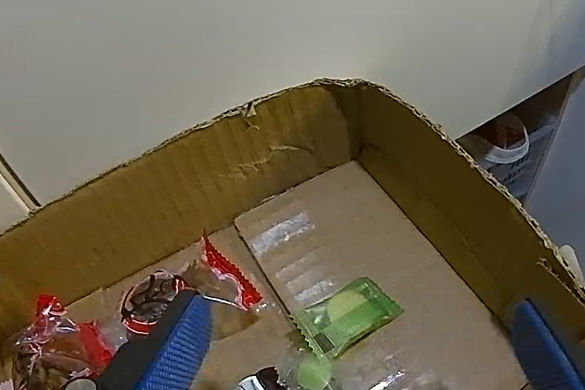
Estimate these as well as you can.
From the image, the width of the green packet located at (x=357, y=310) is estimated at 2.2 centimetres.
